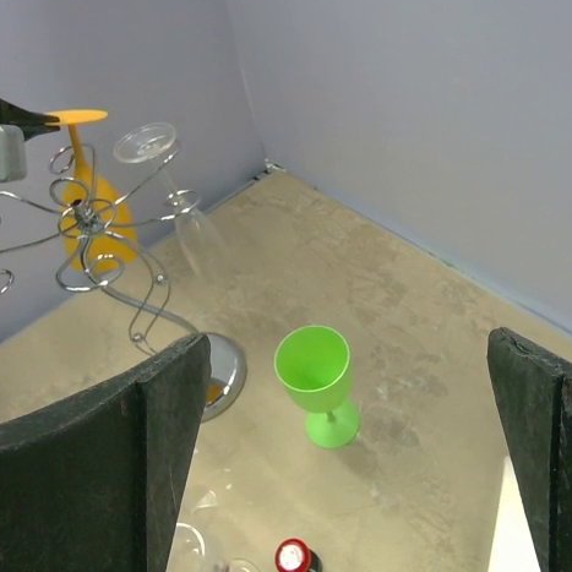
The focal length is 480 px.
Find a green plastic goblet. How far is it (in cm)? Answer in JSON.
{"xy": [314, 354], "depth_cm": 57.2}
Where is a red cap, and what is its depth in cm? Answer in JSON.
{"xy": [295, 546], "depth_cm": 48.6}
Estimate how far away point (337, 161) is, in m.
0.894
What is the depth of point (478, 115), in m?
0.614
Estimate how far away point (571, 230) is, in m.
0.614
